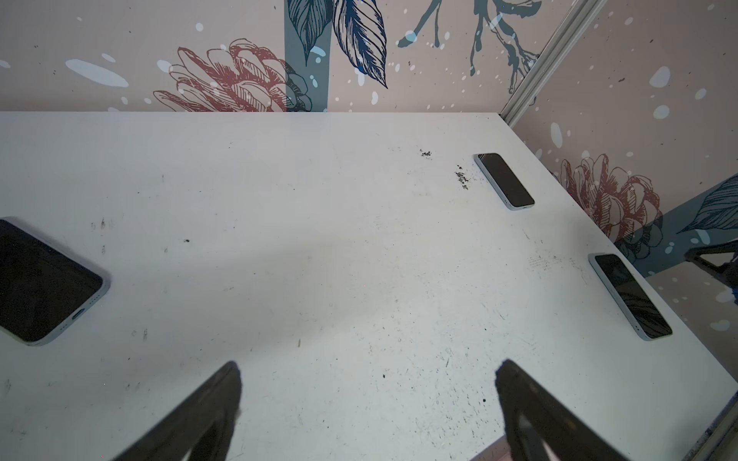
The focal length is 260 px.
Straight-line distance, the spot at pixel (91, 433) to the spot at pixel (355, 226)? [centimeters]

33.7 centimeters.

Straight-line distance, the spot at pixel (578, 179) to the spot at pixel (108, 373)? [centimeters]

92.3 centimeters.

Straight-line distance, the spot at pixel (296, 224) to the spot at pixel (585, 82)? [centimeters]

73.7 centimeters.

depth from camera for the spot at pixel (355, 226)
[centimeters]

41.7 centimeters.

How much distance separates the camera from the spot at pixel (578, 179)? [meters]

0.663 meters.

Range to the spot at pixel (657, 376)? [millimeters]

404 millimeters.

